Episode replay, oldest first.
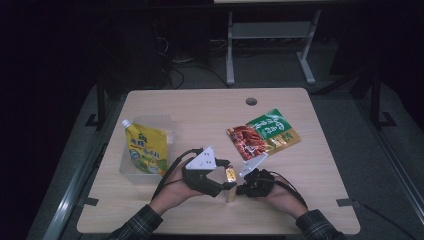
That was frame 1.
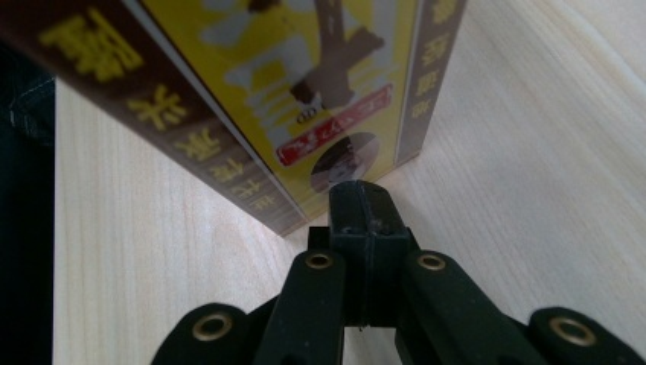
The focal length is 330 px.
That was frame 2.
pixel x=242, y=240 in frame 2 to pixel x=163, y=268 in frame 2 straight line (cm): 3.1
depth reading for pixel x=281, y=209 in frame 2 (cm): 9.4
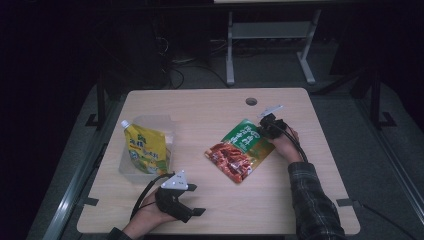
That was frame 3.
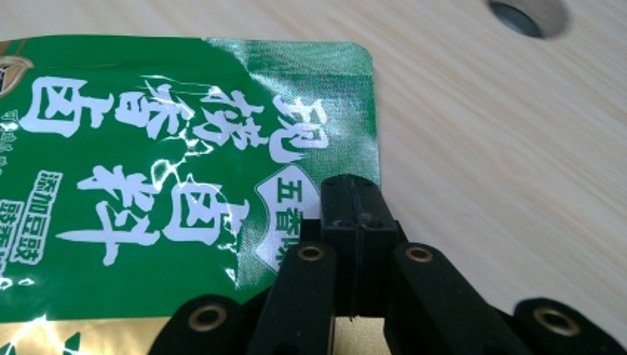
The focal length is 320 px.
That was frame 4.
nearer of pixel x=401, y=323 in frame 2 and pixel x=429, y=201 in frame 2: pixel x=401, y=323 in frame 2
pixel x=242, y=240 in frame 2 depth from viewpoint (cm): 12.0
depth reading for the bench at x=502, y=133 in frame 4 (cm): 13.6
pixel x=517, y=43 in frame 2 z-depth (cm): 13.1
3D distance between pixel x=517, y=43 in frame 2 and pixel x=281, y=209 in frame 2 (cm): 11.6
